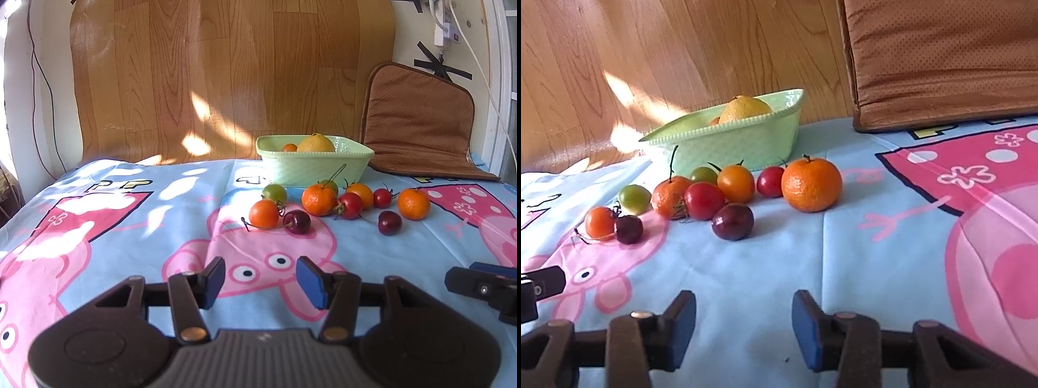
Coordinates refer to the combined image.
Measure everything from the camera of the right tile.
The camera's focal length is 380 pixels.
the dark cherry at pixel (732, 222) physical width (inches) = 1
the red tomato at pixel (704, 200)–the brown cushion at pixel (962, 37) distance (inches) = 17
